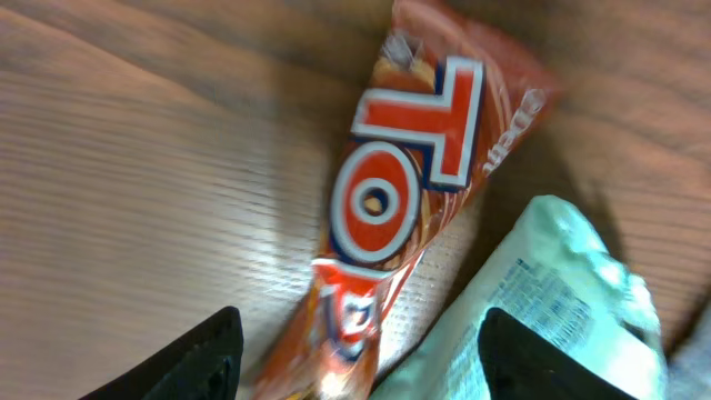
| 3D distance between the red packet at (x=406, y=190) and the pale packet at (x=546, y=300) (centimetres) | 4.7 |
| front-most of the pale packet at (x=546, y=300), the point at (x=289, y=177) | pale packet at (x=546, y=300) |
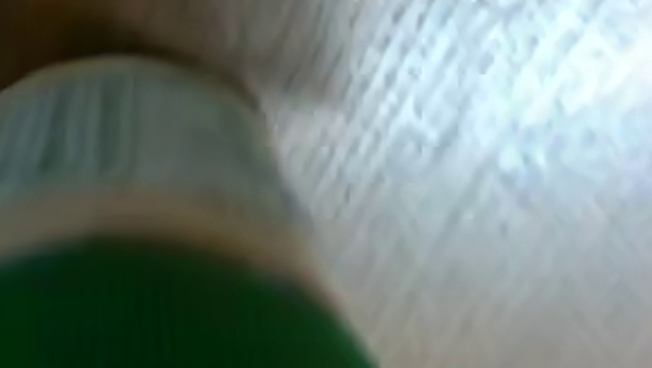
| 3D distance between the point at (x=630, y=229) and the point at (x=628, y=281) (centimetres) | 1.4 |
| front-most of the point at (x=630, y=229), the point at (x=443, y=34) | point at (x=443, y=34) |
